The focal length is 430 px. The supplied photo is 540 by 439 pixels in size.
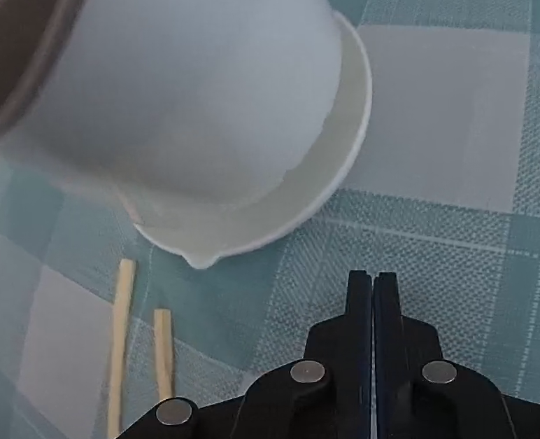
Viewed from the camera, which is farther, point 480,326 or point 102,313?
point 102,313

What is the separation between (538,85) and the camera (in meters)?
0.119

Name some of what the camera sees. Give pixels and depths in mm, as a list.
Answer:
- loose chopsticks (119, 359): 164 mm
- holder (194, 22): 76 mm

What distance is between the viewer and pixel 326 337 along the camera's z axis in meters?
0.095

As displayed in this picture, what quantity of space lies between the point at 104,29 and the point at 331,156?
0.266ft

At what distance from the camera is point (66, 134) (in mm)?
81

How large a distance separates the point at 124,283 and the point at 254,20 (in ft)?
0.404

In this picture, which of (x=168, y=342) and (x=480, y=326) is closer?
(x=480, y=326)

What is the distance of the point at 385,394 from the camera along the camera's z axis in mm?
77

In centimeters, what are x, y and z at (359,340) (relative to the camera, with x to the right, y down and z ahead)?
(1.9, 2.7, 9.1)

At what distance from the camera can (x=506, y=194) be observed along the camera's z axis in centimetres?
11.5

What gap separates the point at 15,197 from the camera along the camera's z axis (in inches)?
9.37

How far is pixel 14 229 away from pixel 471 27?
26.0 cm

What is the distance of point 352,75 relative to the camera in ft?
0.430

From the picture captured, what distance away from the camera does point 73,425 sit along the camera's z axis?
16.9 cm

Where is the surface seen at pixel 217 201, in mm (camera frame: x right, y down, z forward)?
(-16, -5, 129)

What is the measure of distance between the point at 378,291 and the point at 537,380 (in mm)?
53

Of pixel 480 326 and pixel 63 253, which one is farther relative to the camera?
pixel 63 253
